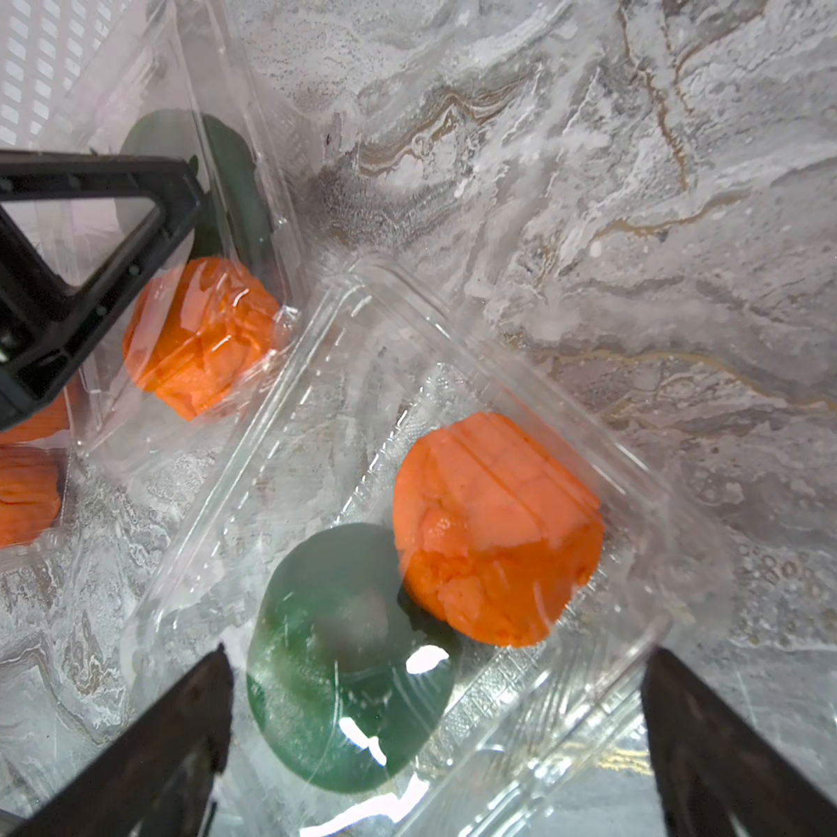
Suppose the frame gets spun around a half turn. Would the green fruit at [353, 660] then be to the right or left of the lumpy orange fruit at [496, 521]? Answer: right
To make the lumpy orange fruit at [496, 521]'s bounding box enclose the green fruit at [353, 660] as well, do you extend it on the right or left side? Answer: left
